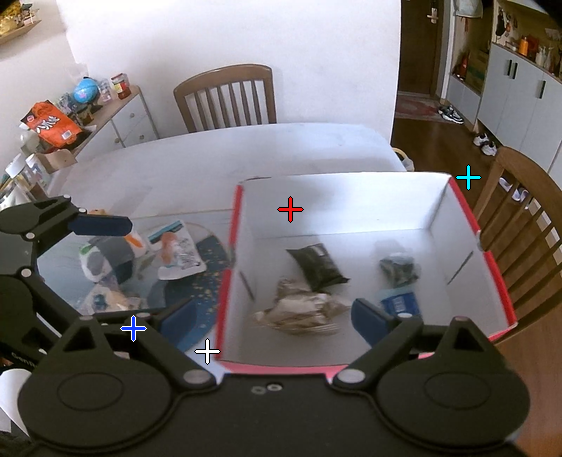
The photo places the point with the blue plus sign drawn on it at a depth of 7.5 centimetres.
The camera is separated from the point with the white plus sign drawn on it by 29.0 centimetres.
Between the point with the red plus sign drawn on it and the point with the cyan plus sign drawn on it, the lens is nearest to the point with the red plus sign drawn on it.
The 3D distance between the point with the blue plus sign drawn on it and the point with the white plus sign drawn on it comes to 23.9 centimetres.
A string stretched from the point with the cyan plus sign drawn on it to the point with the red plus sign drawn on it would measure 163.6 centimetres.
